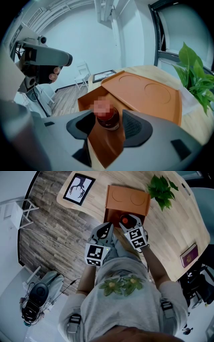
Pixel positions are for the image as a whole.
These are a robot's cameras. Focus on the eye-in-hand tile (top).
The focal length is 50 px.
(1) i need the depth for point (72, 95)
a) 1450 millimetres
b) 875 millimetres
c) 528 millimetres
Solution: a
(2) i need the depth for the open orange box seen at (89, 99)
a) 88 millimetres
b) 129 millimetres
c) 277 millimetres
d) 189 millimetres
Solution: d
(3) i need the depth for point (130, 43)
a) 828 millimetres
b) 434 millimetres
Solution: a
(4) i need the depth for the lid seen at (147, 94)
a) 238 millimetres
b) 53 millimetres
c) 504 millimetres
d) 113 millimetres
Solution: d
(5) i need the depth for point (85, 91)
a) 2398 millimetres
b) 597 millimetres
c) 949 millimetres
d) 1508 millimetres
Solution: d
(6) i need the depth for point (71, 43)
a) 1114 millimetres
b) 1807 millimetres
c) 2932 millimetres
d) 687 millimetres
Solution: a
(7) How far away does point (86, 75) sit from the point where this was shot?
a) 5720 millimetres
b) 1514 millimetres
c) 779 millimetres
d) 2942 millimetres
Solution: b
(8) From this vantage point, how far off is point (79, 104)?
a) 46 millimetres
b) 83 millimetres
c) 148 millimetres
d) 265 millimetres
Solution: c
